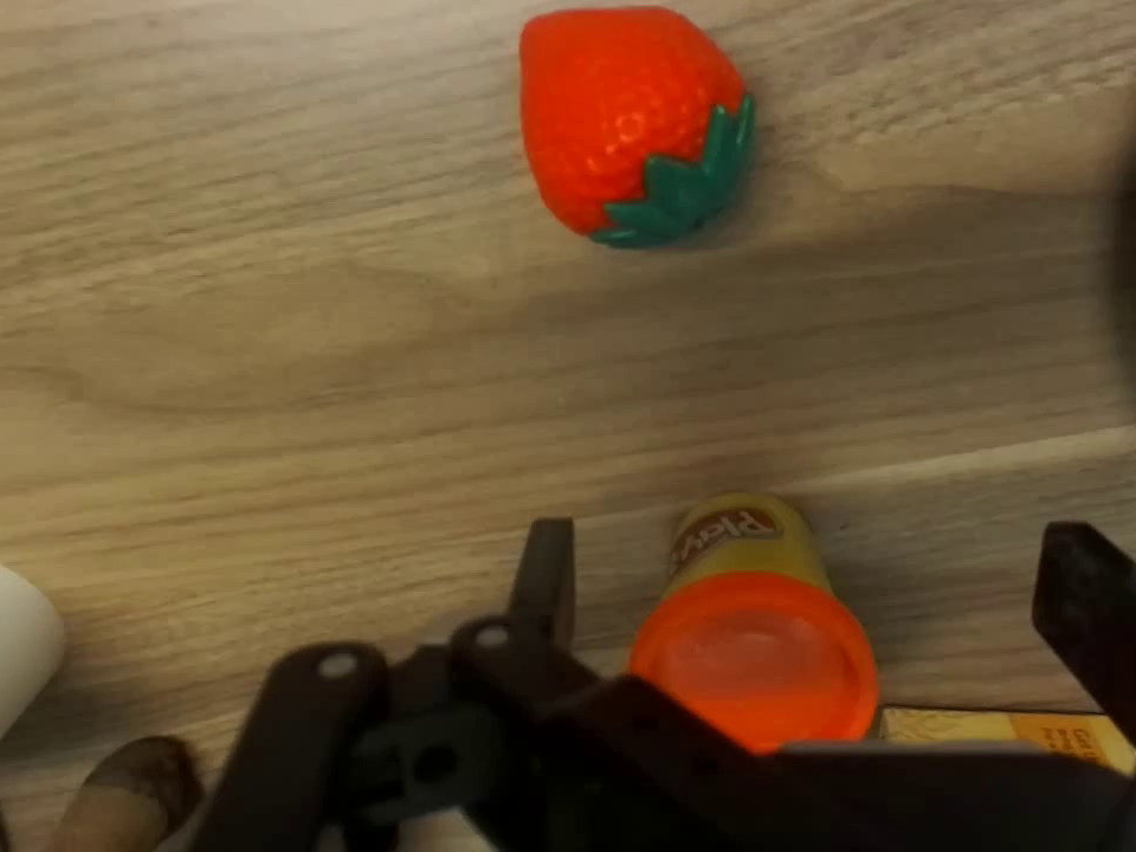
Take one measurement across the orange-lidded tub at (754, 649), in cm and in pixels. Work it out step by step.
Real size ≈ 4.3 cm
Edges: (668, 588), (874, 665)
Size in pixels = √((874 − 668)² + (665 − 588)²) = 220 px
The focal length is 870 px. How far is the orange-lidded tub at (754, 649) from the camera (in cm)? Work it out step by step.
Distance from the camera = focal length × real size / size in pixels = 870 × 4.3 / 220 = 17.0 cm
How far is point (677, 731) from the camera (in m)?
0.090
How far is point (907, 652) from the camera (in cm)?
23.7
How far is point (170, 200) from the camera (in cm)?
20.2
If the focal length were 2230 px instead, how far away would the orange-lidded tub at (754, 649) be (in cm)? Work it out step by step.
Distance from the camera = focal length × real size / size in pixels = 2230 × 4.3 / 220 = 43.6 cm
